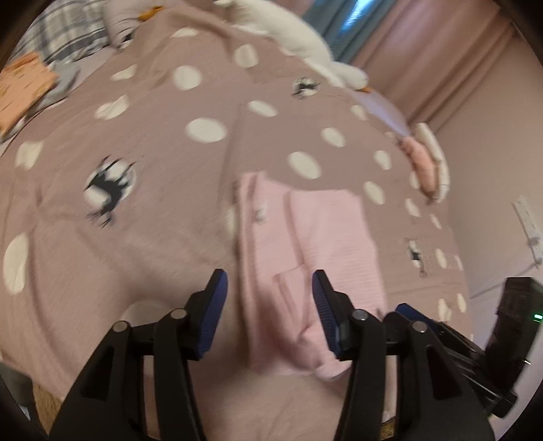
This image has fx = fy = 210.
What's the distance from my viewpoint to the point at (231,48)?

391 mm

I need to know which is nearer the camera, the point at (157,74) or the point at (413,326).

the point at (413,326)

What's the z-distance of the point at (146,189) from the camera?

216 mm

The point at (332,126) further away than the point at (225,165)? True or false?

true

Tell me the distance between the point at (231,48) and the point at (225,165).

378 mm

